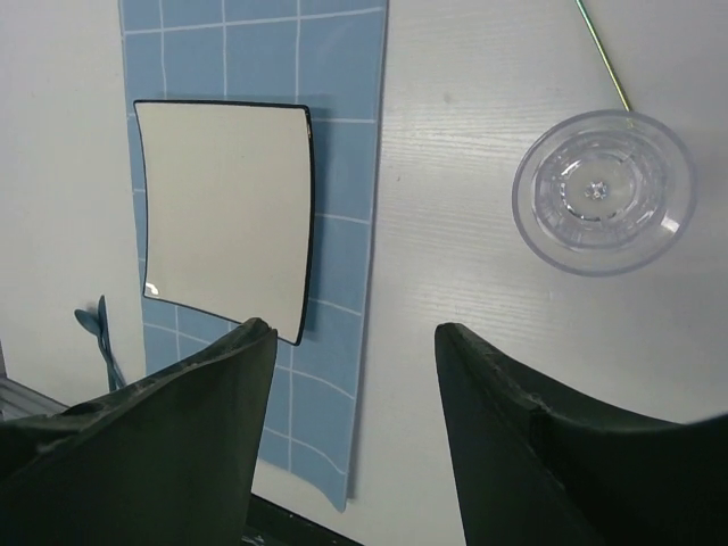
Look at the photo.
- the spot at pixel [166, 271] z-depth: 49.2 centimeters
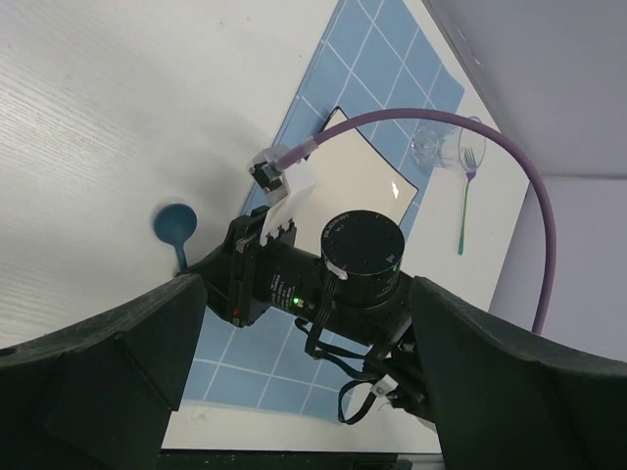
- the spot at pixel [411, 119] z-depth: 61.2 centimeters
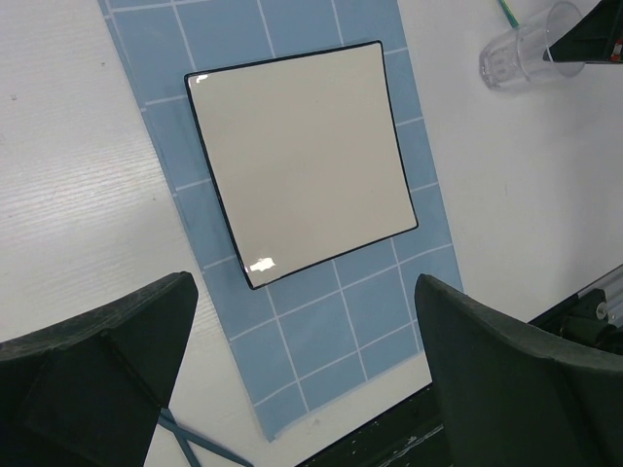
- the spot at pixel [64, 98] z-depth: 32.6 centimeters
